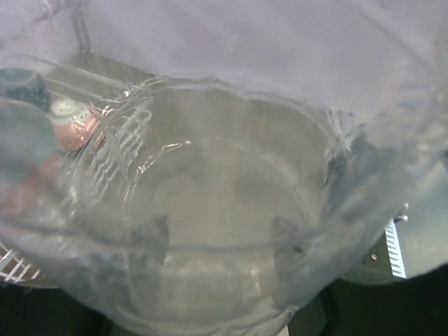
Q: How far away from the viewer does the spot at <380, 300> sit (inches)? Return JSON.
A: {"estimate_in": 1.2}
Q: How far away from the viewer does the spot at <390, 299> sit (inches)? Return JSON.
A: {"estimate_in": 1.2}
